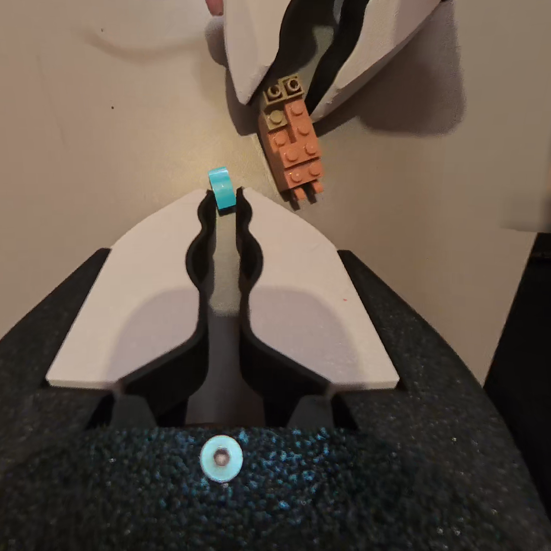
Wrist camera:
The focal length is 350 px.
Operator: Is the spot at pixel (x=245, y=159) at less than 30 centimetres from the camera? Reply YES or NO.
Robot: YES
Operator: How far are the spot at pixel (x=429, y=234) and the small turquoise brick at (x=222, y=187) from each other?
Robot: 9.2 centimetres
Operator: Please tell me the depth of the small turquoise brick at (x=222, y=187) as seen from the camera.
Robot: 13.3 centimetres
